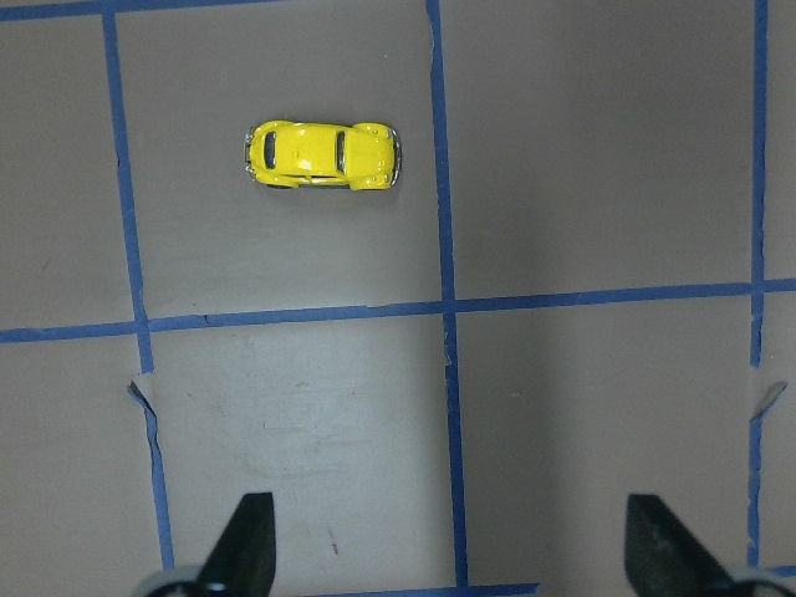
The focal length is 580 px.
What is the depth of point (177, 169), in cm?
44.0
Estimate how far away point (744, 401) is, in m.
0.46
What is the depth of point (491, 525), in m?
0.47
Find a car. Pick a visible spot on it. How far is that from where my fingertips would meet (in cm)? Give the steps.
Where the fingertips would meet: at (445, 507), depth ≈ 16.0 cm
Car: at (289, 154), depth ≈ 41.3 cm
Forward = object depth − fingertip depth = 41.3 − 16.0 = 25.3 cm
Right of the fingertips ≈ -9.4 cm
Down from the fingertips ≈ -16.1 cm
Straight-line distance = √(forward² + right² + down²) = √(25.3² + (-9.4)² + (-16.1)²) = 31.4 cm
